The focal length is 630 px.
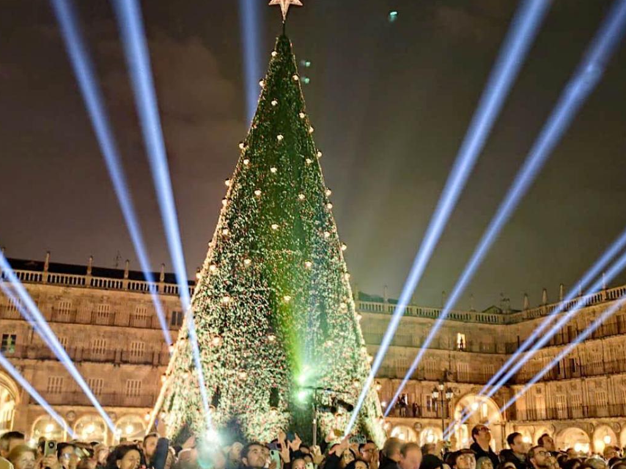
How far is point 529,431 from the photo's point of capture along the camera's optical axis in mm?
38477

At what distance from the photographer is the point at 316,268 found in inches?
399

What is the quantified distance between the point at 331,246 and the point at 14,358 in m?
27.7

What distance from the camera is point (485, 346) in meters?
42.5

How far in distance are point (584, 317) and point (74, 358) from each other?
95.5ft

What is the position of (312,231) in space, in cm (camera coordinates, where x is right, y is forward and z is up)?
(-2, 1034, 4)

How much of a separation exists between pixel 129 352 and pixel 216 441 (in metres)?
28.4

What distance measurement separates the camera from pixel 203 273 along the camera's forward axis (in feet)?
33.4

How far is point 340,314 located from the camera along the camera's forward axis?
10.1m

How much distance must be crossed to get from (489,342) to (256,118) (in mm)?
35528

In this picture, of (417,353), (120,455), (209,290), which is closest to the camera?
(120,455)

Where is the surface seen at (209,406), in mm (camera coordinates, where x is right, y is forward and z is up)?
(-1462, 8837, -2430)

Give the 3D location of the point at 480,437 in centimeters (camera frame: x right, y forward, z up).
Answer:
(208, 782, -253)

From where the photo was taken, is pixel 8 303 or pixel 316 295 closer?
pixel 316 295

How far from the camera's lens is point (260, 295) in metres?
9.52

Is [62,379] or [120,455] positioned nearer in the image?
[120,455]

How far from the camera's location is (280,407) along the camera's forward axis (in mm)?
8937

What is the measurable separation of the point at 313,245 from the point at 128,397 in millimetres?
26626

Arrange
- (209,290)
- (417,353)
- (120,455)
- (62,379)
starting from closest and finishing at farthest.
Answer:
(120,455) < (209,290) < (62,379) < (417,353)

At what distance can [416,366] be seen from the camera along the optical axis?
131 feet

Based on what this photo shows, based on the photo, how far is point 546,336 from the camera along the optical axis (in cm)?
3970

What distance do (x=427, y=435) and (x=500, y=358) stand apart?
7522 mm

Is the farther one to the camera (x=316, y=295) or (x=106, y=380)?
(x=106, y=380)
